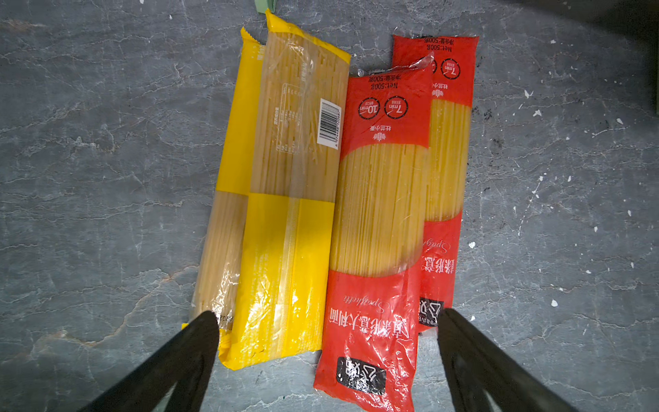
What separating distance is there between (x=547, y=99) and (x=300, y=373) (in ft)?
1.30

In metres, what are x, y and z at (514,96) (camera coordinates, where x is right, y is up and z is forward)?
(0.217, 0.111, 0.269)

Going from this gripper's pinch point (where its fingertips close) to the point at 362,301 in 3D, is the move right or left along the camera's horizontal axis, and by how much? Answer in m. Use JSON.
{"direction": "right", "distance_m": 0.029}

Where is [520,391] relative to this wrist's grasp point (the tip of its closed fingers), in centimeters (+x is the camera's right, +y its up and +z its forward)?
(4.8, 0.5, -3.8)

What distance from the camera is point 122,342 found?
0.694ft

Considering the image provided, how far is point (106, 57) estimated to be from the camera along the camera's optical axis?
0.23 meters

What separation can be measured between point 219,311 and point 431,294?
0.18 meters

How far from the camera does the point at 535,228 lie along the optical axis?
258 millimetres

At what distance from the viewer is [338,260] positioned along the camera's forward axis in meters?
0.21

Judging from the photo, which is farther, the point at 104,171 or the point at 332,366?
the point at 104,171

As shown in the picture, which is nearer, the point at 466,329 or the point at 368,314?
the point at 466,329

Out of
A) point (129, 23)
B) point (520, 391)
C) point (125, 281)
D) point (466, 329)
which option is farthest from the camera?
point (129, 23)

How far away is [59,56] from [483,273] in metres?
0.48

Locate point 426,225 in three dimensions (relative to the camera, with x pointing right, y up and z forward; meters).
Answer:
(0.088, -0.023, 0.209)

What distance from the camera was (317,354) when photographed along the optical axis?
225 millimetres

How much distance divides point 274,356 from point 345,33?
1.004 feet

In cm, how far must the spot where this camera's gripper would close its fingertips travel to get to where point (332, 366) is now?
13.2

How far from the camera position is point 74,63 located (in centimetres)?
22.9

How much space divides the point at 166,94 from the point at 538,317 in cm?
44.9

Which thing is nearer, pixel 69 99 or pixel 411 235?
pixel 411 235

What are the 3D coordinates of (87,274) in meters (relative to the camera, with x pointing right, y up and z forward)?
(-0.224, -0.067, 0.214)

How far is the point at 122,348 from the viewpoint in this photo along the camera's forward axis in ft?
0.69

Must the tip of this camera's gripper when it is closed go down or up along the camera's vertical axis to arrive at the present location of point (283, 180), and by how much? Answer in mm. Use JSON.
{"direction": "up", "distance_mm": 64}

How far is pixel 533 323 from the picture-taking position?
0.25m

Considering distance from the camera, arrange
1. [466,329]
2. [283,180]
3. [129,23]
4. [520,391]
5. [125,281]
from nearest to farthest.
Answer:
1. [520,391]
2. [466,329]
3. [283,180]
4. [125,281]
5. [129,23]

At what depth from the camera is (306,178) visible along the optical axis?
0.20m

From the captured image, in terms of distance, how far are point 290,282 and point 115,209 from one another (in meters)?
0.18
